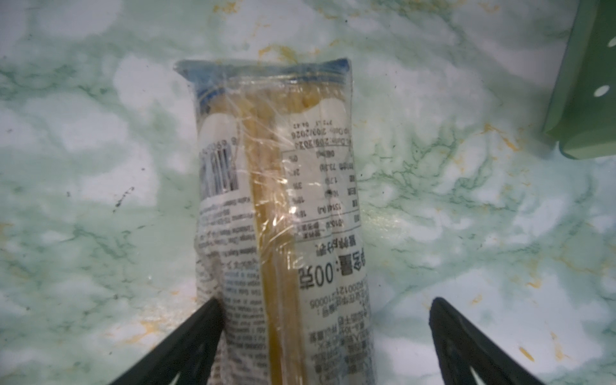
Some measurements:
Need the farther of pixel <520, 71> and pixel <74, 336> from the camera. pixel <520, 71>
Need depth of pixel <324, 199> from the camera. 9.0 cm
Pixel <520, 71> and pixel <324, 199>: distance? 15.5 cm
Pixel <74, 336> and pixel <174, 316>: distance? 4.7 cm
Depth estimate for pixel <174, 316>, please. 11.3 cm
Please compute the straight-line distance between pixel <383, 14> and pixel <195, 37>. 10.9 cm
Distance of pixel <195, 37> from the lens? 11.8 cm
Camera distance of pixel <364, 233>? 12.4 cm
